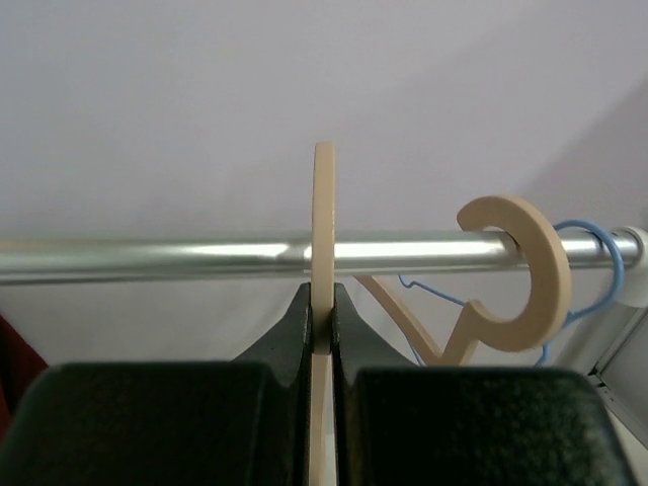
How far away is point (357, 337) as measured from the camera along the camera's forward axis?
0.093 meters

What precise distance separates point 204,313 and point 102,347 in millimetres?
118

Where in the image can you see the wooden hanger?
(323, 223)

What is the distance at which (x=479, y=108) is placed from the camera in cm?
41.7

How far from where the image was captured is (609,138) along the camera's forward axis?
1.644 ft

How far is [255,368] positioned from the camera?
0.128 feet

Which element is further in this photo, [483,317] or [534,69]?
[534,69]

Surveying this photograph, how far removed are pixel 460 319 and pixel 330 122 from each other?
22.8cm

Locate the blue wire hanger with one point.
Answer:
(617,265)

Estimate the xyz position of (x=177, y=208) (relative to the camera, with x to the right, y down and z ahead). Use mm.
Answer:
(-143, -36, 377)

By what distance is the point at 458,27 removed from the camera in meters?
0.362

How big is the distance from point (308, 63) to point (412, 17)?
0.101m

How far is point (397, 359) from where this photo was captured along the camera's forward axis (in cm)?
8.0

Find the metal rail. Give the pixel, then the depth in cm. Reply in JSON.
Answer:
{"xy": [152, 257], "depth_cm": 14.5}

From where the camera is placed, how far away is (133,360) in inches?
18.51

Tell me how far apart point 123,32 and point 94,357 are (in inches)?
13.70

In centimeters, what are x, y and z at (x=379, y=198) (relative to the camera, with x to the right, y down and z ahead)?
(5.8, -5.3, 44.4)

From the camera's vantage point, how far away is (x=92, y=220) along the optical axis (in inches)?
14.11

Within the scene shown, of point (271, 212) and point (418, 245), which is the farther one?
point (271, 212)

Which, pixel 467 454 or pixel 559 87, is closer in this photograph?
pixel 467 454
